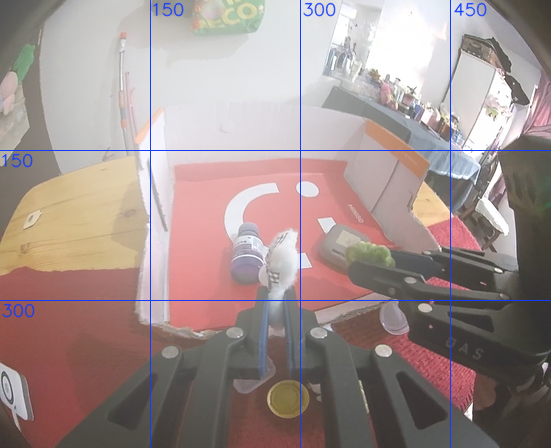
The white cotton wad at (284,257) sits 11 centimetres from the camera.
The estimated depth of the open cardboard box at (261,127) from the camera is 24 centimetres.
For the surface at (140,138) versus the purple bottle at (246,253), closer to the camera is the surface at (140,138).
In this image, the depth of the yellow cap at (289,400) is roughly 12 centimetres.
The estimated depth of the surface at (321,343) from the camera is 7 centimetres.
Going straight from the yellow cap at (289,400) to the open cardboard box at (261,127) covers 29 centimetres.
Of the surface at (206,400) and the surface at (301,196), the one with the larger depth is the surface at (301,196).
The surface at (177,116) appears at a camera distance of 19 centimetres.
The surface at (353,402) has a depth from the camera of 4 centimetres.
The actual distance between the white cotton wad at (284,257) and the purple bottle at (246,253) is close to 7 centimetres.
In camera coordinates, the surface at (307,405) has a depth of 12 centimetres.
